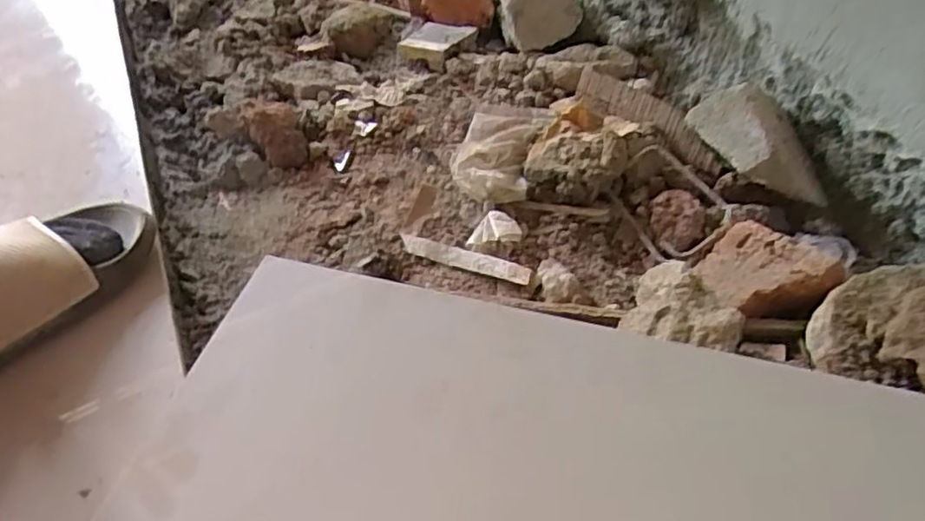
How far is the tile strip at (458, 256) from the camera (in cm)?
53.5
